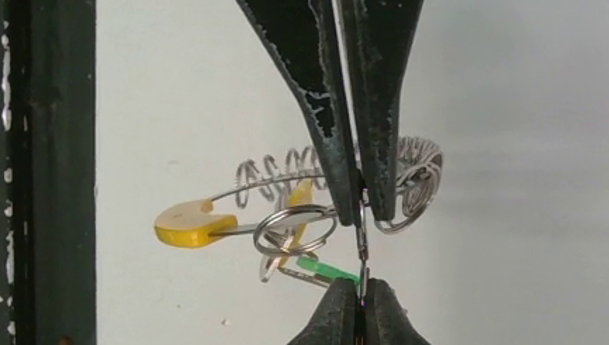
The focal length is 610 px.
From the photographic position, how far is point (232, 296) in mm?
352

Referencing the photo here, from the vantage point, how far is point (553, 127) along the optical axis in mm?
389

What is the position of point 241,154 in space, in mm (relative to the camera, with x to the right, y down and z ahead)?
(-35, -10, 352)

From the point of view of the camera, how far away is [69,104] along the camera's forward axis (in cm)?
34.0

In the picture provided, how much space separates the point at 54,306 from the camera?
0.340 m

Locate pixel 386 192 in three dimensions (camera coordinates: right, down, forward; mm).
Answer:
(19, 5, 137)

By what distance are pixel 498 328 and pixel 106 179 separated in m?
0.259

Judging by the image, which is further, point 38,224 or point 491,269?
point 491,269

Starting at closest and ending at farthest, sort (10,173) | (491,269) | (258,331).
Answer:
(10,173), (258,331), (491,269)

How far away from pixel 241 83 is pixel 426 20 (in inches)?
4.71

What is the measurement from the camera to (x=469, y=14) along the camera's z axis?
14.81 inches

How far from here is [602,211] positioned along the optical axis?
39.7 cm

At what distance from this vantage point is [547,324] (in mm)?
391

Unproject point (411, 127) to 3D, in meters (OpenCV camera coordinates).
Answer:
(0.066, -0.027, 0.371)

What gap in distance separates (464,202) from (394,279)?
67 millimetres

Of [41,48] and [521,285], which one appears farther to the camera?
[521,285]

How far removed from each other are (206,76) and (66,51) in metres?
0.072

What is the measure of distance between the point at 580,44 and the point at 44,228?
346 mm

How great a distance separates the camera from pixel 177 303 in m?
0.347

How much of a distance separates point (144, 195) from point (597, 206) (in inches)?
11.54

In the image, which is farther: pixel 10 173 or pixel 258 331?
pixel 258 331

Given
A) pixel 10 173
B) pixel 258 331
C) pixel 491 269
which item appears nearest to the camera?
pixel 10 173

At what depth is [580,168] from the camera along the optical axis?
393mm
